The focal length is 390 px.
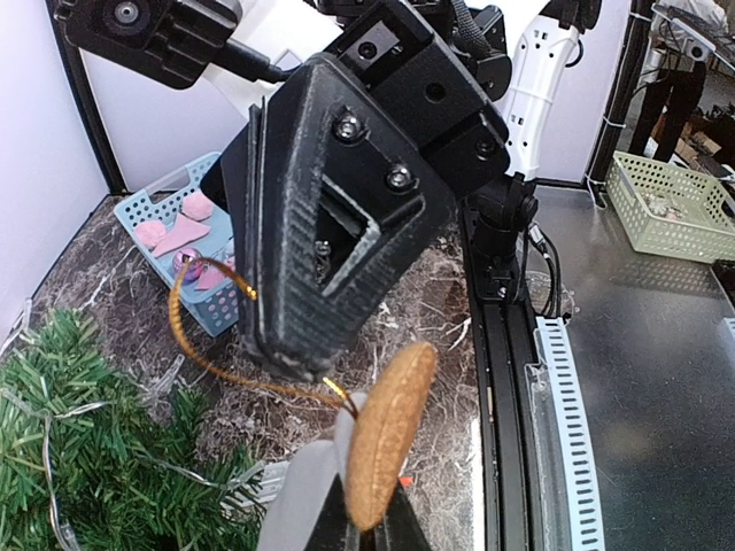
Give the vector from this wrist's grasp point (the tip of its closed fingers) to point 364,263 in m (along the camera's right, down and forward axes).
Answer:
(-0.001, -0.057, 0.004)

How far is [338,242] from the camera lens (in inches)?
4.76

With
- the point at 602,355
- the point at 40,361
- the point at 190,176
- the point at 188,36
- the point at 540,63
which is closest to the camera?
the point at 188,36

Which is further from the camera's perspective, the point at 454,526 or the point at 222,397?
the point at 222,397

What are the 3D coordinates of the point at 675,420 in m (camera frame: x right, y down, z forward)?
(0.391, 0.177, 0.352)

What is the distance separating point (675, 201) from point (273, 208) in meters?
0.89

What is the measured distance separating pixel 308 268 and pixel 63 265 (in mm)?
714

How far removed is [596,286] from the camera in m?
0.51

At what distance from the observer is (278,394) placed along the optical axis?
416mm

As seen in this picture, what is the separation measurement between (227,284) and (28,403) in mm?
298

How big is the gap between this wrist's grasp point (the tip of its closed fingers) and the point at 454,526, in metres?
0.30

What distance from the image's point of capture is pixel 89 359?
0.496 feet

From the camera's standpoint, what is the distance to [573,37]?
1.052 ft

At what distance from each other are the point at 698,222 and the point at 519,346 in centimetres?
56.7

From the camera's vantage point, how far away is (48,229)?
0.58 meters

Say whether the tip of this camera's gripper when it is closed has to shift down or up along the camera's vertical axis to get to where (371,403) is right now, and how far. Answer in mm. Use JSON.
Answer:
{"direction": "up", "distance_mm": 30}

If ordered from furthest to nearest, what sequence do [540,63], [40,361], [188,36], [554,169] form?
[554,169] → [540,63] → [40,361] → [188,36]

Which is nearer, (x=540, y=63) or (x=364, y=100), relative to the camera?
(x=364, y=100)

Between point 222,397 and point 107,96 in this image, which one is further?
point 107,96

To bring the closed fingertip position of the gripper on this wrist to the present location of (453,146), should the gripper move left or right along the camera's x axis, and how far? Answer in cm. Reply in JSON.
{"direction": "right", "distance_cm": 2.7}

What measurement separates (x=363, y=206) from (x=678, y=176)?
844mm

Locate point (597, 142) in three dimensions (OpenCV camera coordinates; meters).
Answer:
(0.447, -0.250, 0.614)

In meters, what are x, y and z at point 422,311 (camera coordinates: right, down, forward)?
(0.080, 0.044, 0.491)

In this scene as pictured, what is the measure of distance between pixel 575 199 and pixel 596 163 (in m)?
0.09

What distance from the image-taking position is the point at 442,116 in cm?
11.6

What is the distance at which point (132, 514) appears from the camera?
0.410 feet

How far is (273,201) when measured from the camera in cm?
8.5
